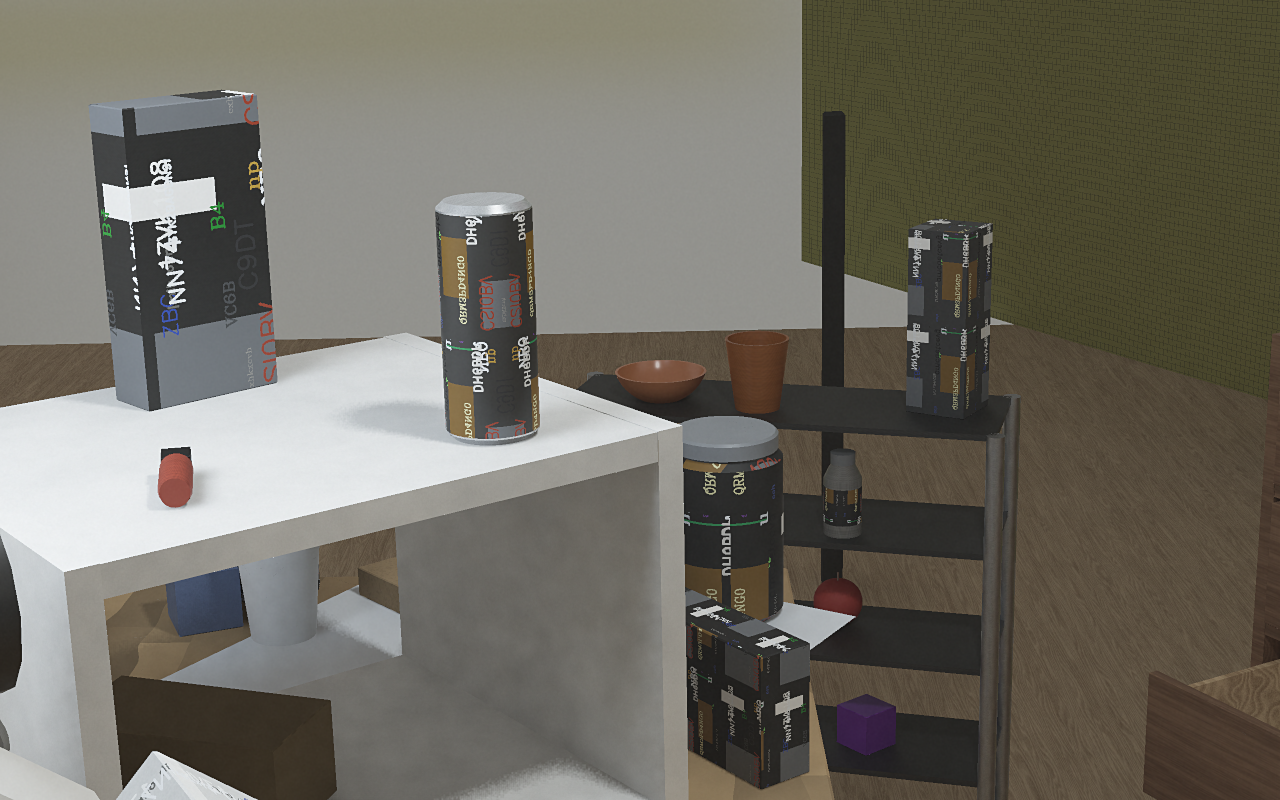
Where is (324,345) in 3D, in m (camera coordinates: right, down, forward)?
(-0.929, -0.160, 5.806)

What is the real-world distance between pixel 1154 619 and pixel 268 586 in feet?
8.187

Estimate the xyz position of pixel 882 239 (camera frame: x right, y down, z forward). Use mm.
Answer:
(788, -521, 6408)

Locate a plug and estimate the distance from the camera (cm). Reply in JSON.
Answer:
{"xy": [175, 476], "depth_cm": 99.3}

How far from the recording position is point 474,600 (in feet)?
4.302

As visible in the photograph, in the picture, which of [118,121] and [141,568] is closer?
[141,568]

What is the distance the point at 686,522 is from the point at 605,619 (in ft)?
0.961

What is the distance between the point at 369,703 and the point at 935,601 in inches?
99.14

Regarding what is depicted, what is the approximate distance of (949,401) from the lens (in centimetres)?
230.8

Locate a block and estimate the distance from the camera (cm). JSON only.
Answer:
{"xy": [206, 602], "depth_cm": 149.6}

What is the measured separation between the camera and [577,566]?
1.203 metres

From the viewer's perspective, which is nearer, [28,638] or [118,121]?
[28,638]

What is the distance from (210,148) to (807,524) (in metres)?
1.342

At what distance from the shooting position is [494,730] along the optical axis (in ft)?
4.207

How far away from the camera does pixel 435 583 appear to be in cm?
135.0

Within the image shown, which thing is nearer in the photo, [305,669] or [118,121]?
[118,121]

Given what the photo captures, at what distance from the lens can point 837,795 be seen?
2.971 metres

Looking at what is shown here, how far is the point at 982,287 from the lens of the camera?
7.553 feet

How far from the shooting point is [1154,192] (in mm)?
5273
